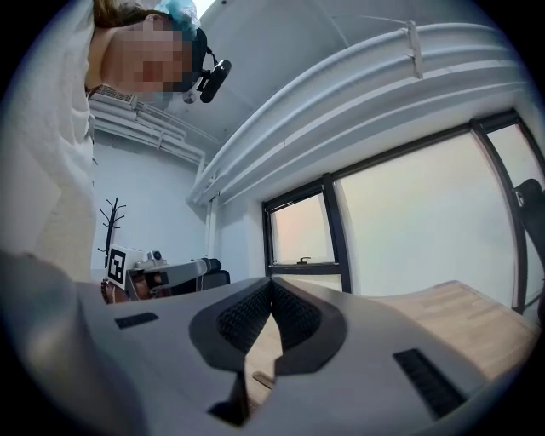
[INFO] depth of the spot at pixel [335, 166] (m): 1.11
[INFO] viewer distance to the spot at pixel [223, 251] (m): 1.81
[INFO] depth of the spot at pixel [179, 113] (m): 1.54
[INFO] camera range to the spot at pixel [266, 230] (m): 1.66
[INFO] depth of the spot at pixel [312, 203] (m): 1.36
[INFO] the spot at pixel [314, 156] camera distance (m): 1.06
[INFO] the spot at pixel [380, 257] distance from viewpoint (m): 0.83
